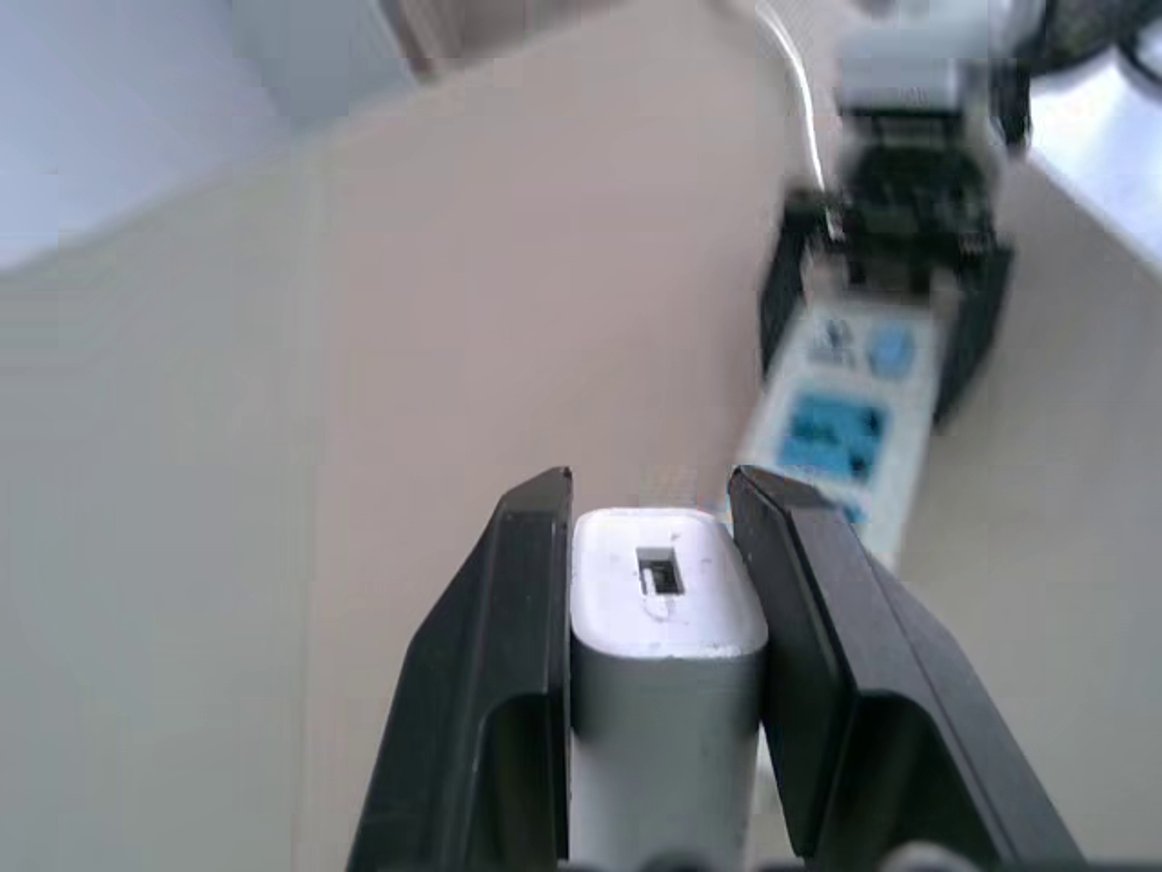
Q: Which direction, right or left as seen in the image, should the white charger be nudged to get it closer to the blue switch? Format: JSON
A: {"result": "right"}
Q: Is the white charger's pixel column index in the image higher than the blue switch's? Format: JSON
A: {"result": "no"}
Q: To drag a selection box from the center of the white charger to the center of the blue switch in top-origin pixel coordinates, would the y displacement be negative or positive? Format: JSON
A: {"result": "negative"}
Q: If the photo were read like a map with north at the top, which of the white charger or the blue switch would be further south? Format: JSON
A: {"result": "the white charger"}
